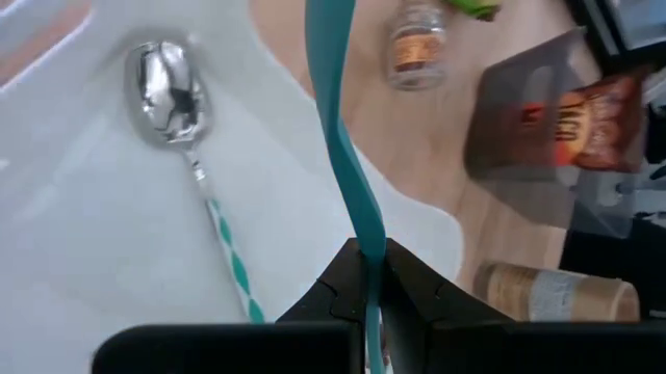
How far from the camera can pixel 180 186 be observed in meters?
0.172

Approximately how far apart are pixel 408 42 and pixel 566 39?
0.145 meters

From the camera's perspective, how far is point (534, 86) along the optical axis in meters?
0.279

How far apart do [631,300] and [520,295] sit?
0.076 m

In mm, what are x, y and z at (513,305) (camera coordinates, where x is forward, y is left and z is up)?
(293, -156, -101)

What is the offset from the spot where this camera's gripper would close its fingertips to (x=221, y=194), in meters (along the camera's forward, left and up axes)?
(0.074, 0.072, 0.017)

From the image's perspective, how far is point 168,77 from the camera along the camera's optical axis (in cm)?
15.1

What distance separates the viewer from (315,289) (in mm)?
71

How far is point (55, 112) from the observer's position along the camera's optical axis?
0.475ft

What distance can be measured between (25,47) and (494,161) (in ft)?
1.020

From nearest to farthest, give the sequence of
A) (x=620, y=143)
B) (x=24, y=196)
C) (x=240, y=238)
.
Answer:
(x=24, y=196) < (x=240, y=238) < (x=620, y=143)

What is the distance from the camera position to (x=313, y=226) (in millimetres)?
220

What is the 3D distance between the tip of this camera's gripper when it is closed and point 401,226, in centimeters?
16.7

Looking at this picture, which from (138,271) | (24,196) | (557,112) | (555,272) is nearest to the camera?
(24,196)

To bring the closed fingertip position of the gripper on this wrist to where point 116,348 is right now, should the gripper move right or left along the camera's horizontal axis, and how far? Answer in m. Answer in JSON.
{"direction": "left", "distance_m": 0.034}

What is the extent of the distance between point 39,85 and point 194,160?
0.069m

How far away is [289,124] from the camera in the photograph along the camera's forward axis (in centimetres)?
21.0

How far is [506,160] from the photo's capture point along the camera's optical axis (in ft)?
0.934

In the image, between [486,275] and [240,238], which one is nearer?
[240,238]

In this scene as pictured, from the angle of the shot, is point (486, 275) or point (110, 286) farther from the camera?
point (486, 275)

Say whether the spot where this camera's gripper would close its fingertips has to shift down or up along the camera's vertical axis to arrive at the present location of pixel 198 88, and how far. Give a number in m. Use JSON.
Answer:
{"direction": "up", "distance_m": 0.068}

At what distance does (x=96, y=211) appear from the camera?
0.153 meters

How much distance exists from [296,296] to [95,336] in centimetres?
10.4

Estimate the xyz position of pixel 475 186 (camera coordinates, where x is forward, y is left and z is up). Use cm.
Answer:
(32.7, -13.6, 0.4)

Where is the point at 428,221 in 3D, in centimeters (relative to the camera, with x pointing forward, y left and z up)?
(28.9, -7.9, -2.7)

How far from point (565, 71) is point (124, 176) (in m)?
0.311
